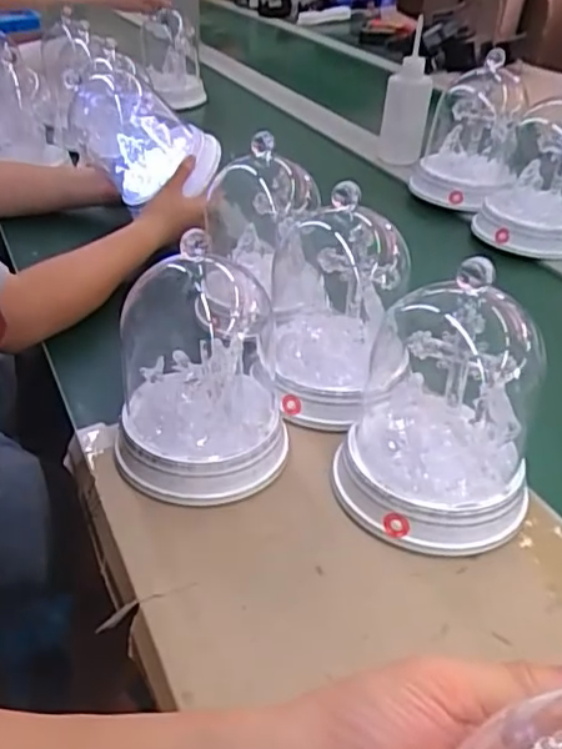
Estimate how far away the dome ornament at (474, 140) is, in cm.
105.5
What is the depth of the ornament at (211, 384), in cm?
59.3
